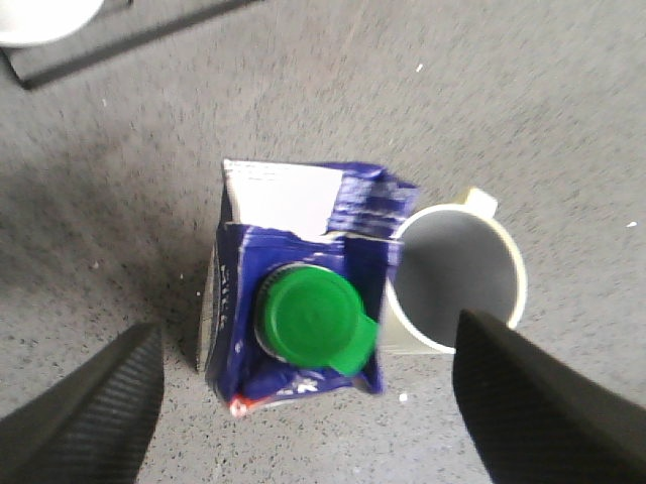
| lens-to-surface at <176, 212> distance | 36.7 cm |
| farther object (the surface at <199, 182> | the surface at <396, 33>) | the surface at <396, 33> |
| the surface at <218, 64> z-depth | 41.0 cm |
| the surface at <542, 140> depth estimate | 43.3 cm |
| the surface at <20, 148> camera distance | 35.8 cm |
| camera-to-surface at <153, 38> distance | 39.8 cm |
